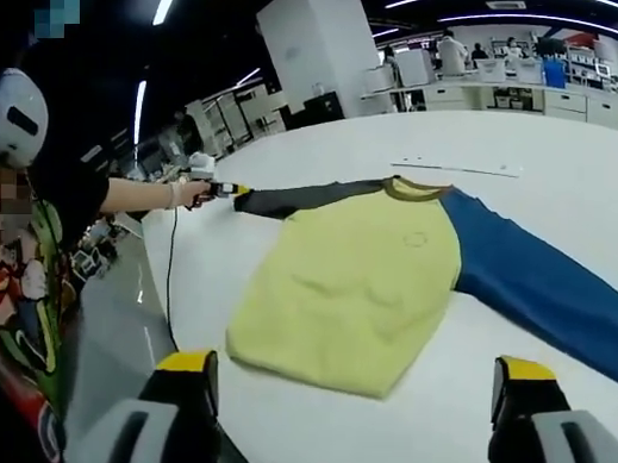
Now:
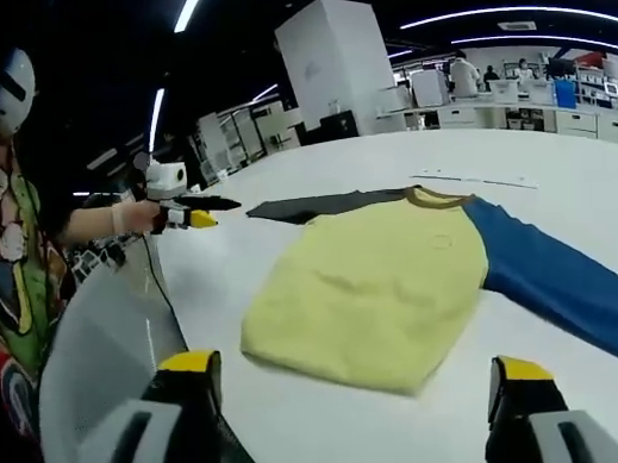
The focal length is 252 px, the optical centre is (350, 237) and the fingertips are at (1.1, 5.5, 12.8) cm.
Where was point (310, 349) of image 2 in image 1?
[289, 353]
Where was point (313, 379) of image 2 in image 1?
[295, 381]
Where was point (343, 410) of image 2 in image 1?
[321, 411]
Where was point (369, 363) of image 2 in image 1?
[343, 367]
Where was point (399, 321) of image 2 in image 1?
[372, 325]
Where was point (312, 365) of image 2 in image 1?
[290, 369]
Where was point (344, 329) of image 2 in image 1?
[320, 332]
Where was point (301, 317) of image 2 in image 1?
[282, 319]
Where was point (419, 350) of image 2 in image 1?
[390, 354]
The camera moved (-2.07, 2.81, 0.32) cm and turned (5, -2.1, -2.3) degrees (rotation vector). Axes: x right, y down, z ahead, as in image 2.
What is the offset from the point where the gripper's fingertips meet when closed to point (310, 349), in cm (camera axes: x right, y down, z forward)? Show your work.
Match in image 1: (289, 353)
Lens distortion: too large to triangulate
Estimated depth ≈ 22.4 cm
Right of the camera ≈ -3.9 cm
Down from the camera ≈ 10.9 cm
From the fingertips = (right, down, depth) − fingertips = (-3.9, 10.9, 22.4) − (1.1, 5.5, 12.8) = (-5.0, 5.4, 9.6) cm
Would closing now pinch that exact spot? no
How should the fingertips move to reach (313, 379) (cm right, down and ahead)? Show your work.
Match in image 1: (295, 381)
Lens distortion: too large to triangulate
Estimated depth ≈ 20.6 cm
Right of the camera ≈ -3.5 cm
Down from the camera ≈ 13.2 cm
From the fingertips = (right, down, depth) − fingertips = (-3.5, 13.2, 20.6) − (1.1, 5.5, 12.8) = (-4.6, 7.7, 7.8) cm
Would closing now pinch that exact spot? no
